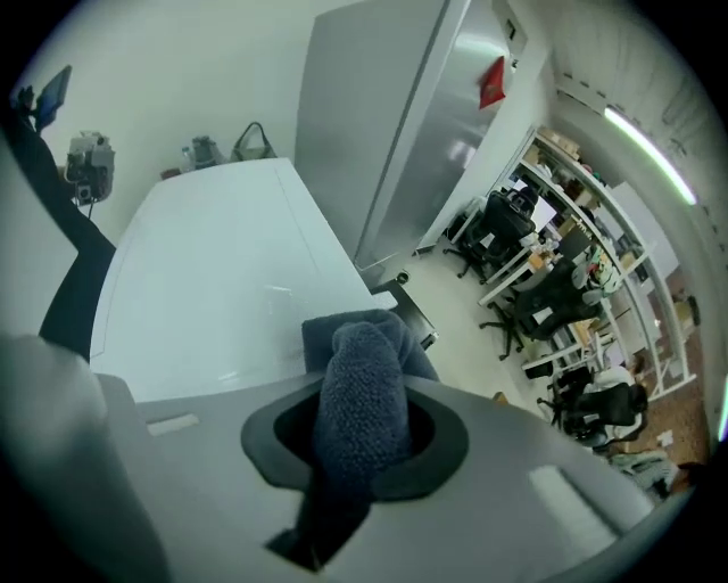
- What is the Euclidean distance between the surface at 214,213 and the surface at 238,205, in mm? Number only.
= 32
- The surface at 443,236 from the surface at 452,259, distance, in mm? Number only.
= 431
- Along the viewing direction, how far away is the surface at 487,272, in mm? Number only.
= 1979
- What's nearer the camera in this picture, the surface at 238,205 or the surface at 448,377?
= surface at 238,205
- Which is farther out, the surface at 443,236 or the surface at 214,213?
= surface at 443,236
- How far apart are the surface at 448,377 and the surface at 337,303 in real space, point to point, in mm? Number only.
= 1379
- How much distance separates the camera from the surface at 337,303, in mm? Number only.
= 141
